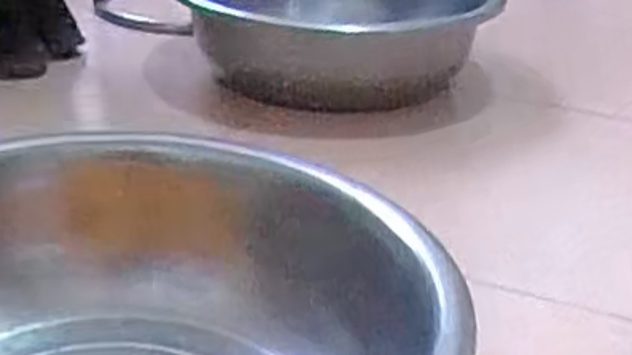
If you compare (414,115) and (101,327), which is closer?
(101,327)

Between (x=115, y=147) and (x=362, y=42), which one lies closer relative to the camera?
(x=115, y=147)

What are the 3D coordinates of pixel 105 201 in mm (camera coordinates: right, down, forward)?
(-199, 22, 907)

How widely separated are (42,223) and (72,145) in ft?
0.256

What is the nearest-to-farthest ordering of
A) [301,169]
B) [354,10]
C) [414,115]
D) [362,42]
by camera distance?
[301,169] → [362,42] → [414,115] → [354,10]

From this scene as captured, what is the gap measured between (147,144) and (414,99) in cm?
61.2

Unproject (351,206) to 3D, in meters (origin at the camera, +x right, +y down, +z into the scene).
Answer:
(0.031, 0.025, 0.839)

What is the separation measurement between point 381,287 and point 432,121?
690 millimetres

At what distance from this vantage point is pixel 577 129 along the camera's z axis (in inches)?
55.62

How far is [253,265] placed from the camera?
2.952ft

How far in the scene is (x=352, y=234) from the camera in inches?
32.88

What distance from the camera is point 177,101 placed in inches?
58.40

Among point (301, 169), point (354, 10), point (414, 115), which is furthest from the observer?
point (354, 10)

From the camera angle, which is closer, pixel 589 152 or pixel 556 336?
pixel 556 336

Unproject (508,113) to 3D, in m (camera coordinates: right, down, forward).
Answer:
(0.293, -0.097, 1.446)

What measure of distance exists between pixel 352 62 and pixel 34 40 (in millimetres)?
518

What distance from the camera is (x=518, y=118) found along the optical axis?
1436 millimetres

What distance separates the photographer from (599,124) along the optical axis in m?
1.421

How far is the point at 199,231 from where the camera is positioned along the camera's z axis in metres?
0.906

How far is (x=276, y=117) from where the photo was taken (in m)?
1.456

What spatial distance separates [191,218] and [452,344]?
33.4cm

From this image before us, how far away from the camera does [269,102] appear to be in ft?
4.724

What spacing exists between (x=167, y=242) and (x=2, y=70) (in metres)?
0.742
